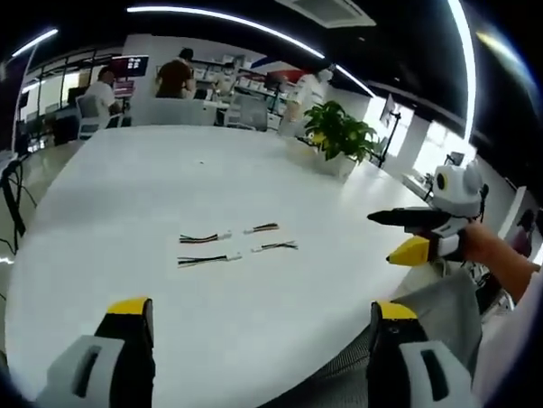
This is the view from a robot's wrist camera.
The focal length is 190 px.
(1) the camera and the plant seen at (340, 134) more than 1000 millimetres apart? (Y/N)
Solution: N
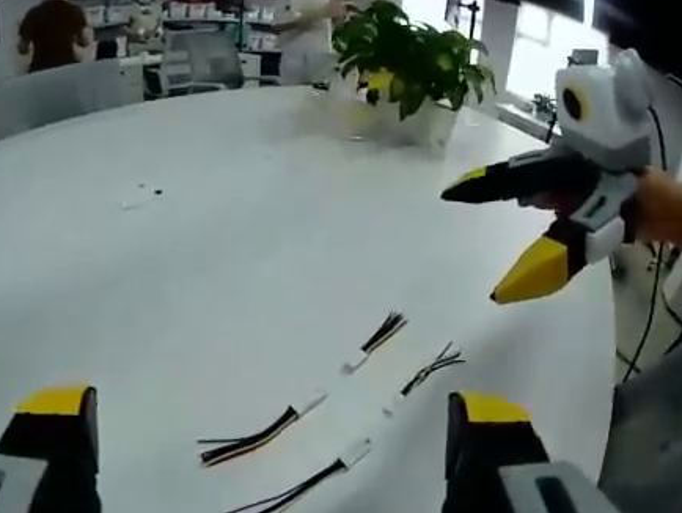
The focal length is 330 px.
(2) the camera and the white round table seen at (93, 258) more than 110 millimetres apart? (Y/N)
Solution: Y
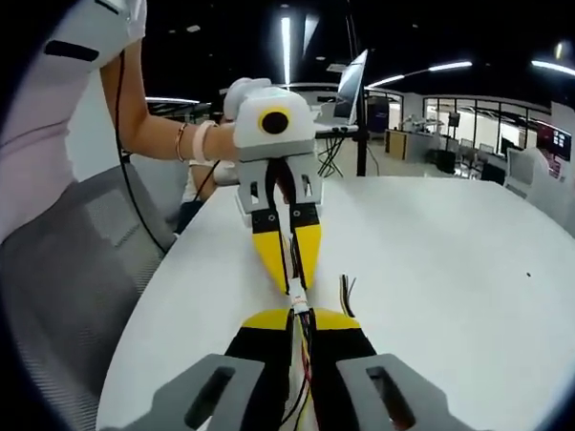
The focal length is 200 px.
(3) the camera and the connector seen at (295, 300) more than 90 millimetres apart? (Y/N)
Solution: Y
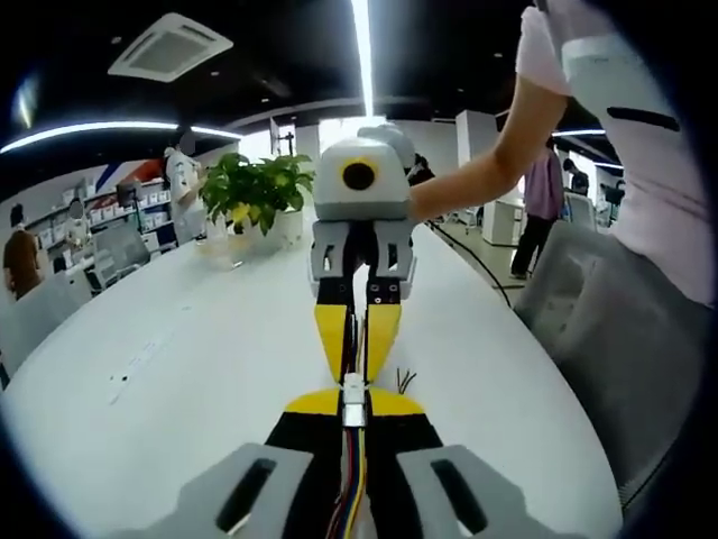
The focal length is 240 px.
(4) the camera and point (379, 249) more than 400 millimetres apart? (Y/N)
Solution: N
